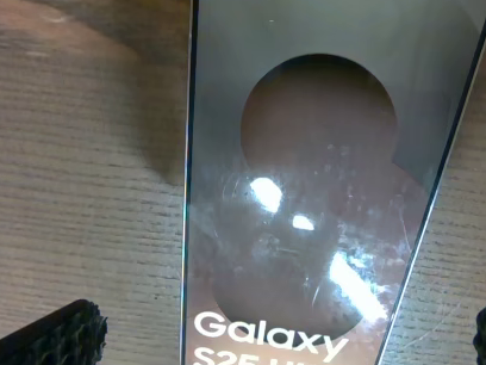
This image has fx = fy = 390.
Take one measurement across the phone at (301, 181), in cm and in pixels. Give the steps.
Actual size ≈ 7.6 cm
Endpoints: (186, 177), (437, 187)
Size in the image = √((437 − 186)² + (187 − 177)²) = 251 px
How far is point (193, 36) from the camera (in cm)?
10.2
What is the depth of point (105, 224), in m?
0.137
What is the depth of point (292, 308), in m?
0.137
